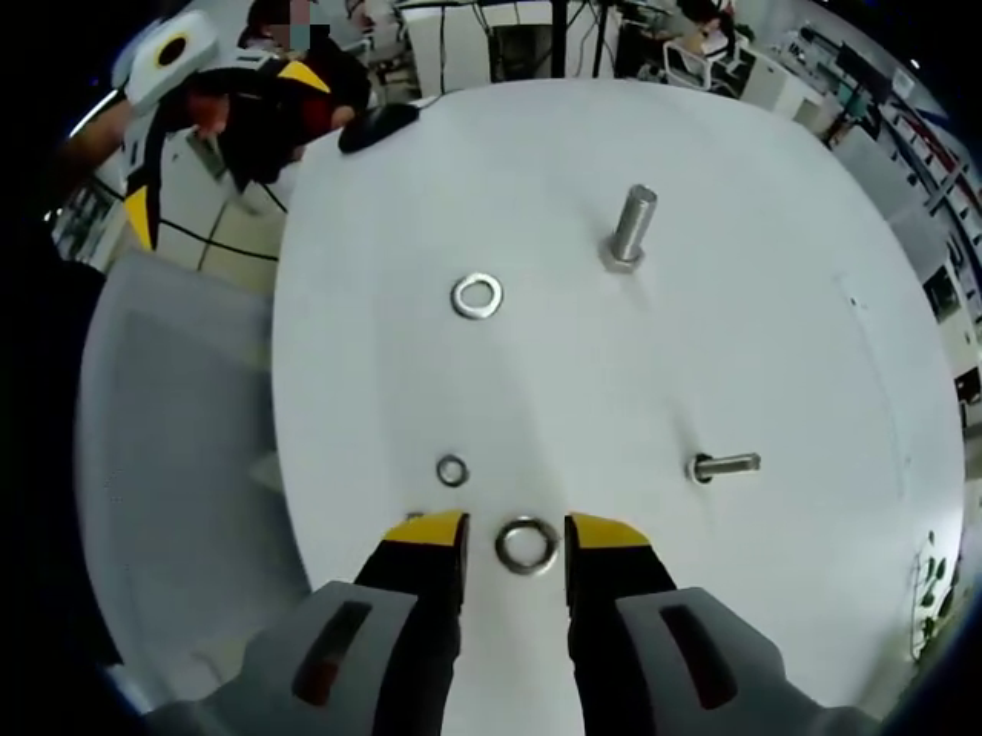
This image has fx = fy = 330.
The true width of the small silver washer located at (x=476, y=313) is 34 millimeters.
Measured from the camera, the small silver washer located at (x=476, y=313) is 210 millimeters away.
